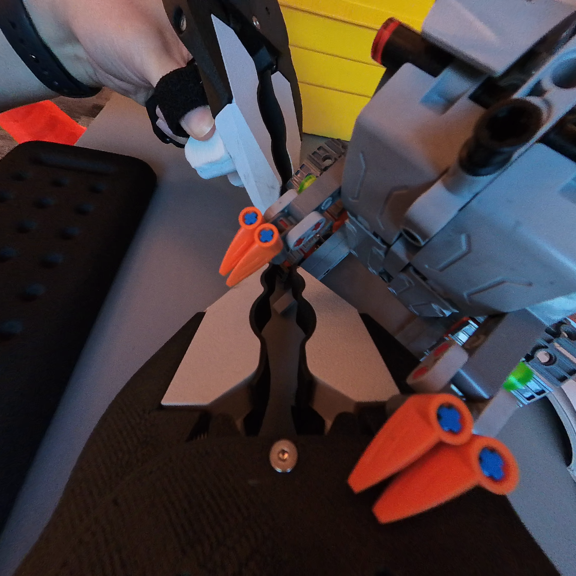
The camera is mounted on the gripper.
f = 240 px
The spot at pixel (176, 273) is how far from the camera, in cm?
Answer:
approx. 17.5 cm
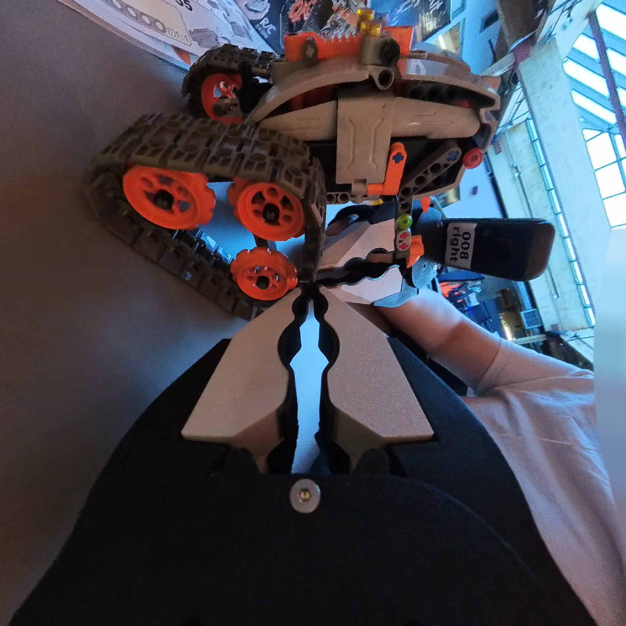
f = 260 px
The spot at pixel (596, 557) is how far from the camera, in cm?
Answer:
approx. 21.7 cm
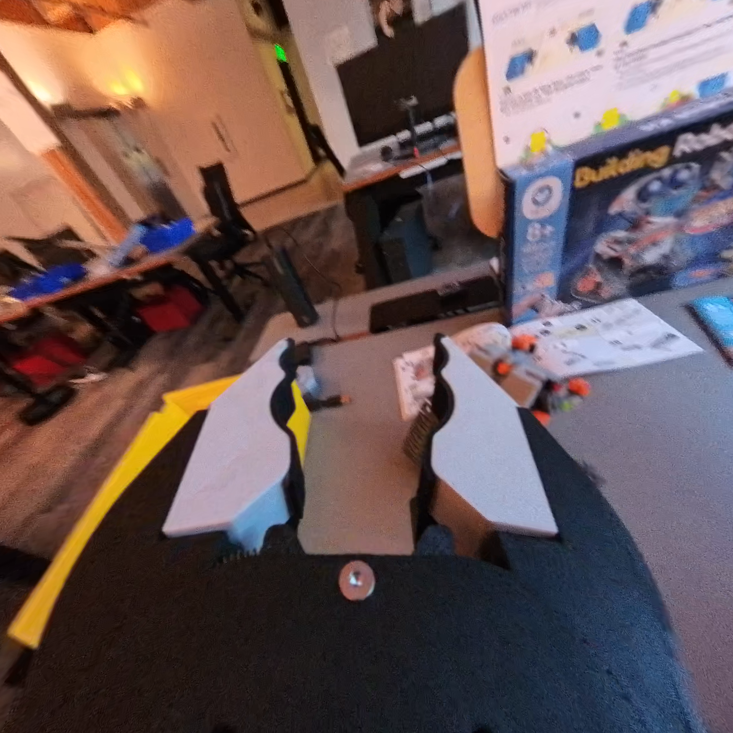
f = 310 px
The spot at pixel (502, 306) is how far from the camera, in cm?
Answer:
approx. 49.0 cm
